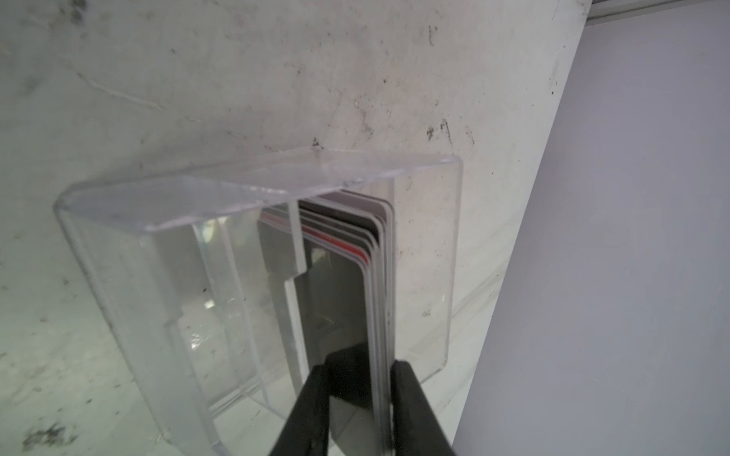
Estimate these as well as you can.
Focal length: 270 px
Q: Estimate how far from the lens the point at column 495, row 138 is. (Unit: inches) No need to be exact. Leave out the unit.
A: 10
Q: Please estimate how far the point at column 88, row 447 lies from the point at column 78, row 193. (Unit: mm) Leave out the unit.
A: 89
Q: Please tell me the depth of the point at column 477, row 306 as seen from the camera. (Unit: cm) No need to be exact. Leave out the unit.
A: 34
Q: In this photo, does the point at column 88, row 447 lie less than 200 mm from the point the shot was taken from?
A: Yes.
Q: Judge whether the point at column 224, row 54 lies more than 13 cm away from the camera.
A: No.
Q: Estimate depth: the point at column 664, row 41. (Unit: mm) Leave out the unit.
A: 353
